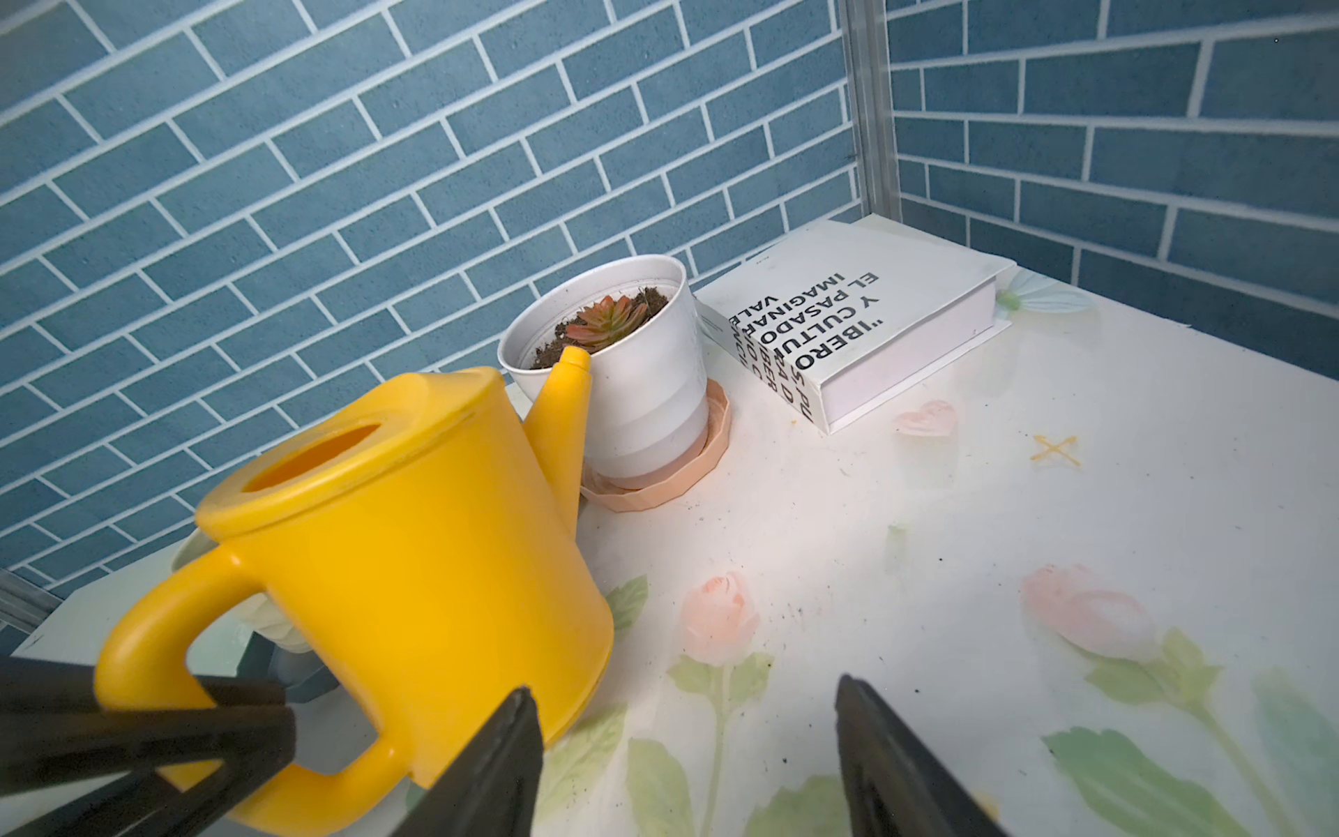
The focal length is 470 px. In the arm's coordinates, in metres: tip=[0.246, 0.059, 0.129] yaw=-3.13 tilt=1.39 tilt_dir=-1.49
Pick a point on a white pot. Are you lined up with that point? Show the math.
White pot: at (648, 376)
Where the gripper would land, going straight down: below the picture
Error right in the picture ≈ -0.035 m
Error up in the picture ≈ 0.200 m
Picture right, in the arm's axes = (cos(yaw), sin(yaw)) = (cos(-3.13), sin(-3.13)) = (-1.000, -0.012)
Picture up, in the arm's axes = (-sin(yaw), cos(yaw)) = (0.012, -1.000)
Move = error right × picture right + error up × picture up = -0.035 × (-1.000, -0.012) + 0.200 × (0.012, -1.000) = (0.037, -0.200) m
Target = tip + move = (0.246, 0.059) + (0.037, -0.200) = (0.283, -0.141) m
Length of the move = √(0.037² + (-0.200)²) = 0.203 m
Lined up (within 0.02 m)? 0.203 ≥ 0.02, so no
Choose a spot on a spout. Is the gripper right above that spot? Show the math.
Spout: at (555, 423)
Where the gripper would land, going straight down: below the picture
Error right in the picture ≈ -0.064 m
Error up in the picture ≈ 0.129 m
Picture right, in the arm's axes = (cos(yaw), sin(yaw)) = (cos(-3.13), sin(-3.13)) = (-1.000, -0.012)
Picture up, in the arm's axes = (-sin(yaw), cos(yaw)) = (0.012, -1.000)
Move = error right × picture right + error up × picture up = -0.064 × (-1.000, -0.012) + 0.129 × (0.012, -1.000) = (0.066, -0.128) m
Target = tip + move = (0.246, 0.059) + (0.066, -0.128) = (0.312, -0.069) m
Length of the move = √(0.066² + (-0.128)²) = 0.144 m
Lined up (within 0.02 m)? 0.144 ≥ 0.02, so no
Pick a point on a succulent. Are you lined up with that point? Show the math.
Succulent: at (611, 318)
Where the gripper would land, going straight down: below the picture
Error right in the picture ≈ -0.056 m
Error up in the picture ≈ 0.251 m
Picture right, in the arm's axes = (cos(yaw), sin(yaw)) = (cos(-3.13), sin(-3.13)) = (-1.000, -0.012)
Picture up, in the arm's axes = (-sin(yaw), cos(yaw)) = (0.012, -1.000)
Move = error right × picture right + error up × picture up = -0.056 × (-1.000, -0.012) + 0.251 × (0.012, -1.000) = (0.059, -0.250) m
Target = tip + move = (0.246, 0.059) + (0.059, -0.250) = (0.305, -0.191) m
Length of the move = √(0.059² + (-0.250)²) = 0.257 m
Lined up (within 0.02 m)? 0.257 ≥ 0.02, so no
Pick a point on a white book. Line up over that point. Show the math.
White book: at (853, 306)
Where the gripper would land, going straight down: below the picture
Error right in the picture ≈ 0.105 m
Error up in the picture ≈ 0.295 m
Picture right, in the arm's axes = (cos(yaw), sin(yaw)) = (cos(-3.13), sin(-3.13)) = (-1.000, -0.012)
Picture up, in the arm's axes = (-sin(yaw), cos(yaw)) = (0.012, -1.000)
Move = error right × picture right + error up × picture up = 0.105 × (-1.000, -0.012) + 0.295 × (0.012, -1.000) = (-0.101, -0.296) m
Target = tip + move = (0.246, 0.059) + (-0.101, -0.296) = (0.145, -0.237) m
Length of the move = √((-0.101)² + (-0.296)²) = 0.313 m
Already lined up (within 0.02 m)? 0.313 ≥ 0.02, so no
